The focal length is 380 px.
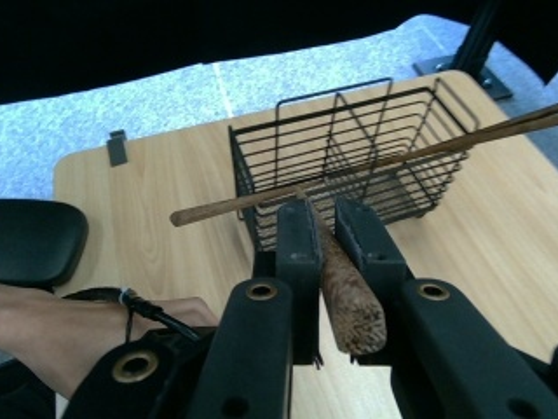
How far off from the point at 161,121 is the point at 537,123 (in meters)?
1.308

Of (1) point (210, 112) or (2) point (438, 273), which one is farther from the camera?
(1) point (210, 112)

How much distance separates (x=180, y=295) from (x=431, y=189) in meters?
0.306

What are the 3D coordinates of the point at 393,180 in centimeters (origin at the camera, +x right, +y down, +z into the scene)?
(13.8, -3.5, 45.3)

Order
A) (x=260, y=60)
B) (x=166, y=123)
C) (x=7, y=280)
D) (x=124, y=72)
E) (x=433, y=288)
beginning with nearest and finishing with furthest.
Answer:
(x=433, y=288) < (x=7, y=280) < (x=124, y=72) < (x=166, y=123) < (x=260, y=60)

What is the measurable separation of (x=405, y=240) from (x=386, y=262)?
35.7 cm

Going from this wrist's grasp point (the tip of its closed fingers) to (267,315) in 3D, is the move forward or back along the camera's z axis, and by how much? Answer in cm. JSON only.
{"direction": "back", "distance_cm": 4.6}

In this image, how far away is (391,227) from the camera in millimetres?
423

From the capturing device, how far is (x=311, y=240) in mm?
88

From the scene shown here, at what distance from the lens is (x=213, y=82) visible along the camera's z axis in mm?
1501

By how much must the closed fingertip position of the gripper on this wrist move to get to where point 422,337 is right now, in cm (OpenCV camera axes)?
(1.2, 1.3, -5.0)

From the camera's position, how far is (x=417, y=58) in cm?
162.7

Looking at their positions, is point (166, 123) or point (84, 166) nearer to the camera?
point (84, 166)

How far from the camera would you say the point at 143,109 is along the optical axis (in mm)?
1426

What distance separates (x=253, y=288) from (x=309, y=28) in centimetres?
139.8

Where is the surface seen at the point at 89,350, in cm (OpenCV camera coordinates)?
(-13.6, 10.1, 27.4)

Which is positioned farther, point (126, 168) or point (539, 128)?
point (126, 168)

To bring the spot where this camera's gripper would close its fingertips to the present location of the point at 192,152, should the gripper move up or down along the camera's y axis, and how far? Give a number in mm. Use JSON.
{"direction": "up", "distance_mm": 80}

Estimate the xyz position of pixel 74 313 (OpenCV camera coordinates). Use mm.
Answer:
(-156, 79, 291)

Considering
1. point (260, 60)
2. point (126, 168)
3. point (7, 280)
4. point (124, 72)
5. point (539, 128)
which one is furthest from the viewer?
point (260, 60)

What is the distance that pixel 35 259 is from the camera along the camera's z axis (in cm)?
37.0

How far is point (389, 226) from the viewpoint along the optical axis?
16.75 inches

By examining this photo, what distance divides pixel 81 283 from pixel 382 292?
0.381m

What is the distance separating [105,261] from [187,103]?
1.149 metres

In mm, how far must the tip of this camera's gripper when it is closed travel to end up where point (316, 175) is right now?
342

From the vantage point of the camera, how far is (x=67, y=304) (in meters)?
0.301

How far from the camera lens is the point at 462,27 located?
1.752 metres
